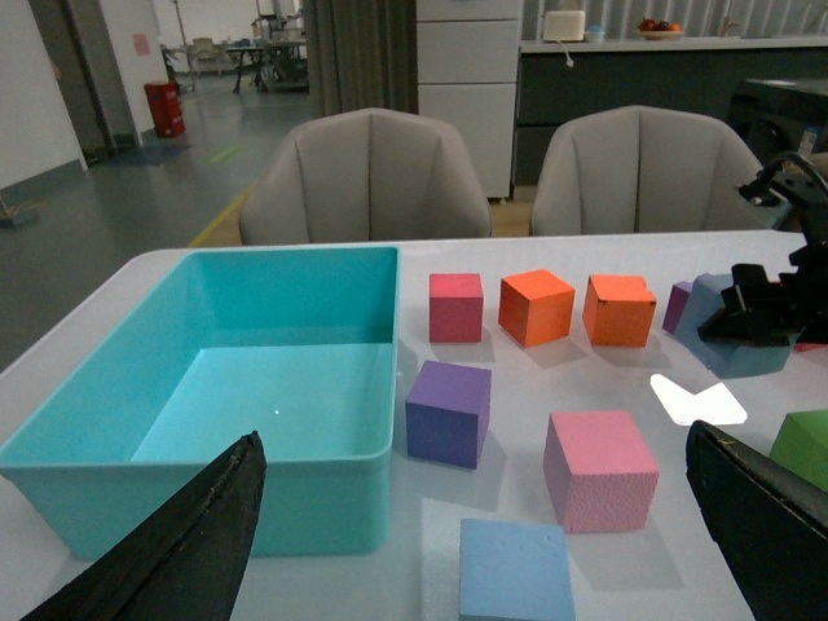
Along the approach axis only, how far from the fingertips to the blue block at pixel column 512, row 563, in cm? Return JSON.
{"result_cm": 10.0}
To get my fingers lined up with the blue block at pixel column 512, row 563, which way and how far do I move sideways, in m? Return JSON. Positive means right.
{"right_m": 0.046}
